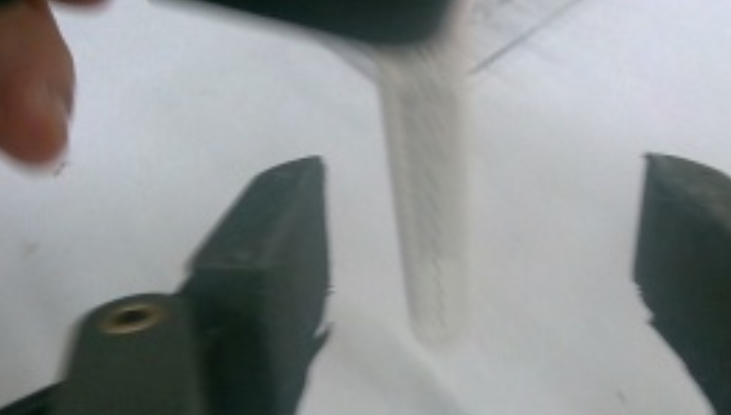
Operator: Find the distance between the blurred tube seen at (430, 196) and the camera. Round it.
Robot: Somewhere near 12 cm.
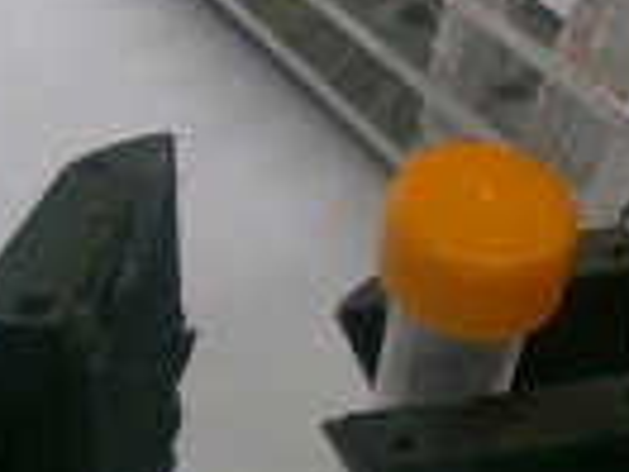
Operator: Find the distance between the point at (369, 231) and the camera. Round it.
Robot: Somewhere near 29 cm.
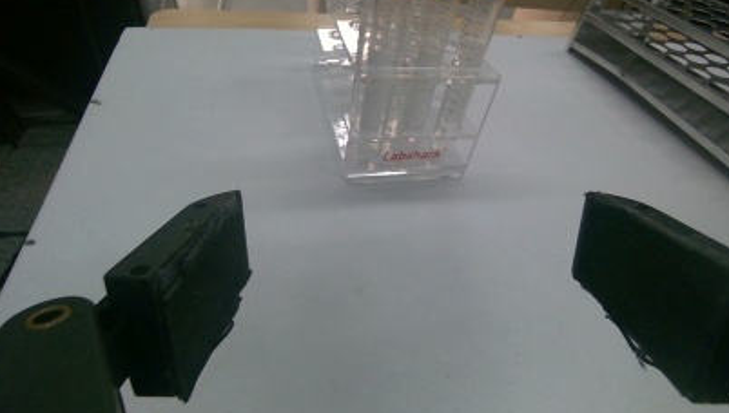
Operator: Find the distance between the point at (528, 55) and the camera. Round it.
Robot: Somewhere near 41 cm.
